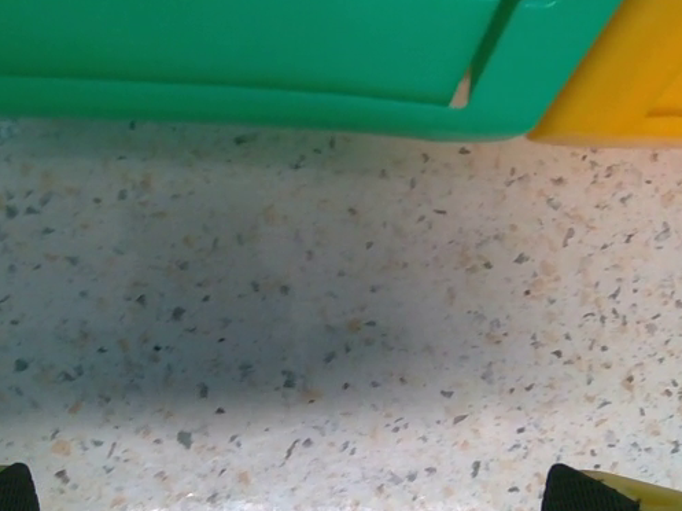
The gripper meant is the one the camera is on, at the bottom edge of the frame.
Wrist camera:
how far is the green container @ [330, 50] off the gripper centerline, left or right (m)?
0.006 m right
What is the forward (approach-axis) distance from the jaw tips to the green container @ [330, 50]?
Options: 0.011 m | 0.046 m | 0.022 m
0.022 m
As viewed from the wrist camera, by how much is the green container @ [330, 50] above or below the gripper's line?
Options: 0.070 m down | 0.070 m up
0.070 m up
